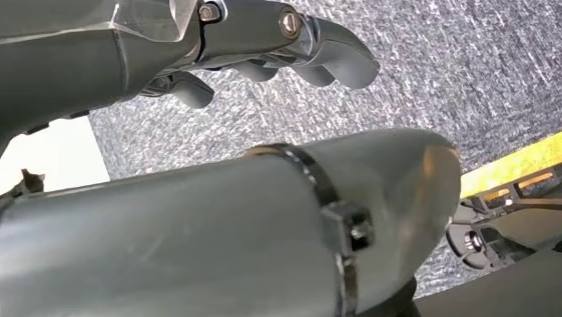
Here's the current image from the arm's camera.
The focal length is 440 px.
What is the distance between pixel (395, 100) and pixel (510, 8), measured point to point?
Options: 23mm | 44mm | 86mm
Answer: 86mm
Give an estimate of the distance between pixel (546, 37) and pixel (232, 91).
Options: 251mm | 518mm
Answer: 251mm
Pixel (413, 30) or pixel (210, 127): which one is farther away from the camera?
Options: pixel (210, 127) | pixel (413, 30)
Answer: pixel (210, 127)
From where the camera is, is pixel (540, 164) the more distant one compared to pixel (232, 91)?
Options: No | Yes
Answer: No
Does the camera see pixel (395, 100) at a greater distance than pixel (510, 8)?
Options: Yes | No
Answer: Yes
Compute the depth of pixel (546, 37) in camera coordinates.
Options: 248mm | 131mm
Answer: 248mm
